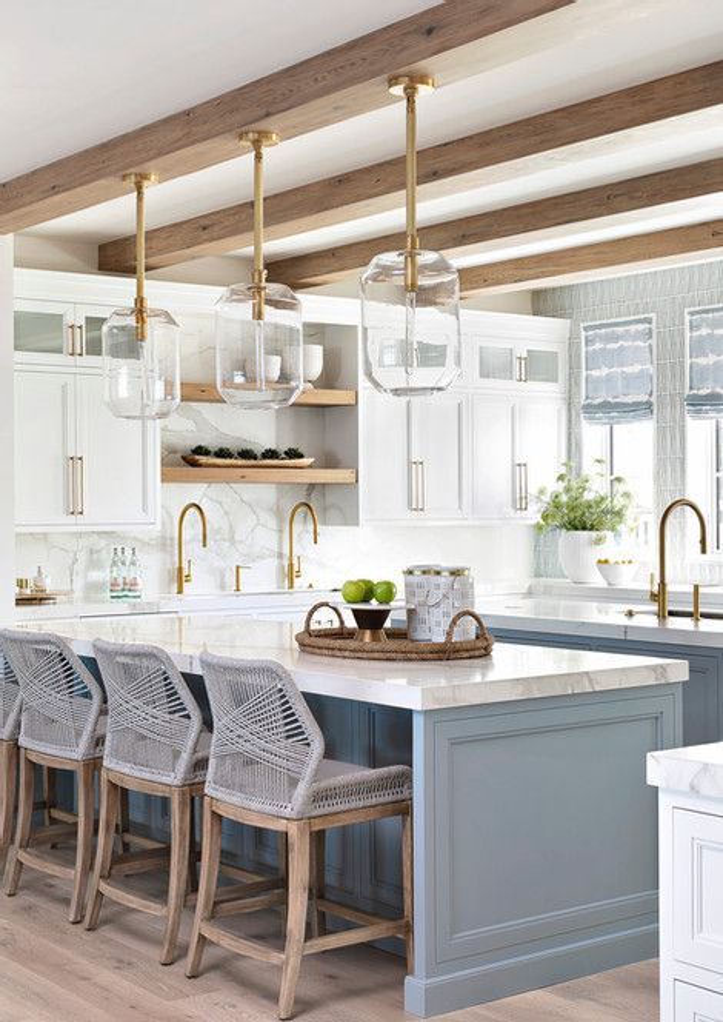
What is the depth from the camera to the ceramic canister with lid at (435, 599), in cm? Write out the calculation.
Edges: (436, 564), (436, 643)
Real size parallel to the image plane: about 24.1 cm
Size in the image = 643 - 564 = 79 px
Focal length: about 1490 px
Distance from the camera = focal length * real size / size in the image = 1490 * 24.1 / 79 = 454.5 cm
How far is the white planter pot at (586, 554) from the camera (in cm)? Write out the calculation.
Edges: (584, 531), (584, 584)
Real size parallel to the image plane: about 30.6 cm
Size in the image = 584 - 531 = 53 px
Distance from the camera = focal length * real size / size in the image = 1490 * 30.6 / 53 = 860.3 cm
